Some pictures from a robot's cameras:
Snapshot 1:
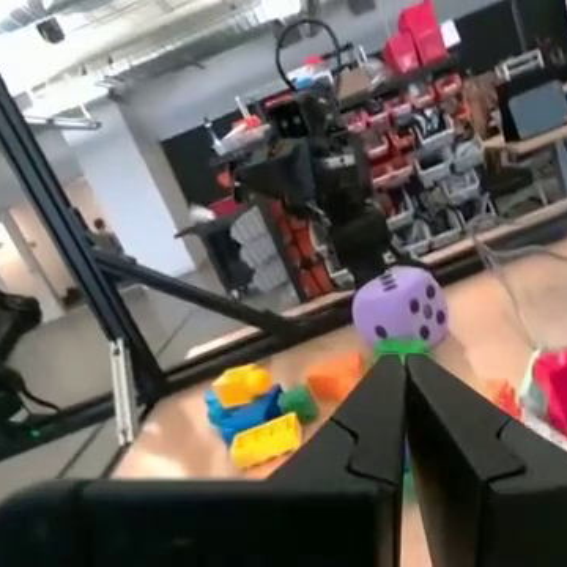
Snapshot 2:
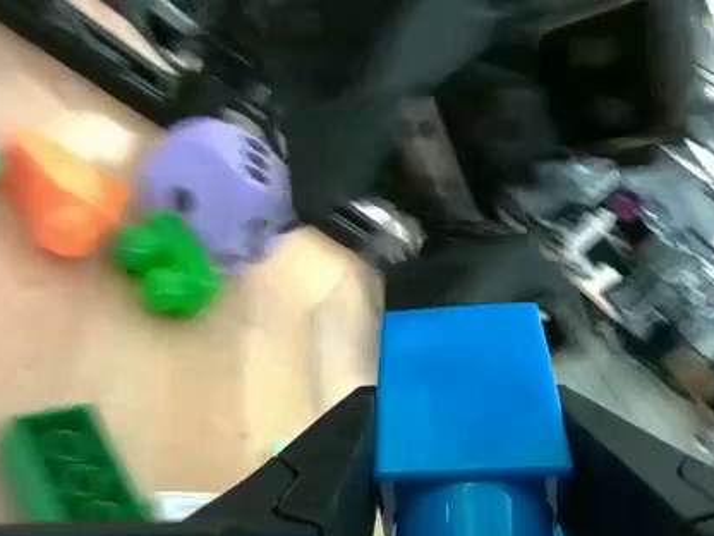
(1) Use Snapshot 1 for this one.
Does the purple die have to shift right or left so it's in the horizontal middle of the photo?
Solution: left
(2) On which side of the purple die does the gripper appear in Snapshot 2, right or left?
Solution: right
